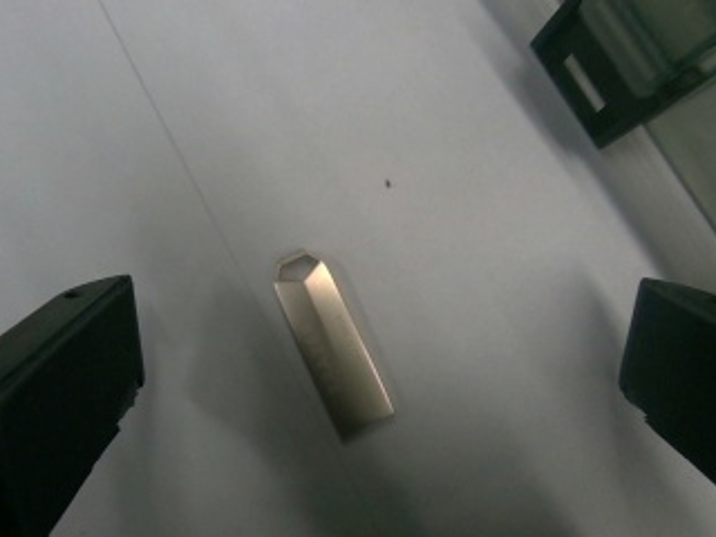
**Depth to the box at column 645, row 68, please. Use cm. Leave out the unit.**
8.2

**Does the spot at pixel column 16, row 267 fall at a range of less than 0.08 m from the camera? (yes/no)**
no

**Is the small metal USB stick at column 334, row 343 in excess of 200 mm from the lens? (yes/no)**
no

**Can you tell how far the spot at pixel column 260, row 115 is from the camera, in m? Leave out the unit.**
0.109

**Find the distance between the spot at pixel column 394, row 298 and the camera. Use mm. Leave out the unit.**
105

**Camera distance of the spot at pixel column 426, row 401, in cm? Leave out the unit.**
10.3

